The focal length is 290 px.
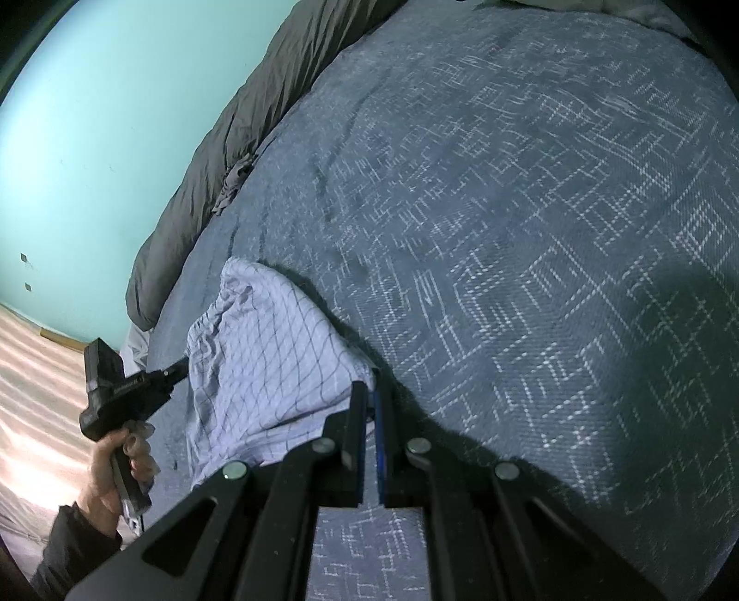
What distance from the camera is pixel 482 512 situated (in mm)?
66

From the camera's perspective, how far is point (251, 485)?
69 millimetres

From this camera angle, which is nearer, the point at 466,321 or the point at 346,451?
the point at 346,451

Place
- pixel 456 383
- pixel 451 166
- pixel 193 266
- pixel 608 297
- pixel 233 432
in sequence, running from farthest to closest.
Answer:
pixel 193 266
pixel 233 432
pixel 451 166
pixel 456 383
pixel 608 297

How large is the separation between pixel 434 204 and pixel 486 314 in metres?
0.07

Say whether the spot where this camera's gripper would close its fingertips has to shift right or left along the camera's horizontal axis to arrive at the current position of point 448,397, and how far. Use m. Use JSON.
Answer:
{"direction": "right", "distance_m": 0.028}

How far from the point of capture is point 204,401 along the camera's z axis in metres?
0.27

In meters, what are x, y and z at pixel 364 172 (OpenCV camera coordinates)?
(-0.004, -0.116, 0.210)

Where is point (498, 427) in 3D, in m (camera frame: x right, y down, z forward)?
(0.042, 0.036, 0.081)

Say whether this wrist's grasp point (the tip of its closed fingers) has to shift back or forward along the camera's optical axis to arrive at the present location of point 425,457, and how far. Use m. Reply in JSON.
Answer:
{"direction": "back", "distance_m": 0.052}

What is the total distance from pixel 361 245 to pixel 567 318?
132 mm

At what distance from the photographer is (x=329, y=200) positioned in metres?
0.23

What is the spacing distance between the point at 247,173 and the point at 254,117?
181 mm

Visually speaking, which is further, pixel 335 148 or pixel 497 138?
pixel 335 148

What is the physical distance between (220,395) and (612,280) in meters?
0.32

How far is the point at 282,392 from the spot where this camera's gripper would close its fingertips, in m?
0.08

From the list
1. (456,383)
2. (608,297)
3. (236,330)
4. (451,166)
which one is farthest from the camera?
(236,330)

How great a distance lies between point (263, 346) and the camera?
0.22 meters

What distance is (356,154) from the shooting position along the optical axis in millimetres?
232

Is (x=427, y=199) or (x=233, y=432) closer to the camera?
(x=427, y=199)

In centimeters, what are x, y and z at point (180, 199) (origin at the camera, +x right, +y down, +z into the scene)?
(-66.5, -41.1, 77.3)

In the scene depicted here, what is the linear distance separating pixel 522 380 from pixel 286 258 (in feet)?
0.75

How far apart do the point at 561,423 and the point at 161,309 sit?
1.37 metres

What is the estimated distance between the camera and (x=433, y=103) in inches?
6.80

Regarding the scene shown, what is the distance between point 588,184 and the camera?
0.08 meters

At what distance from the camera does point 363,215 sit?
190 millimetres

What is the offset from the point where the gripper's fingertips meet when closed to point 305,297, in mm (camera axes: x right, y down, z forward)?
(-45, -50, 65)
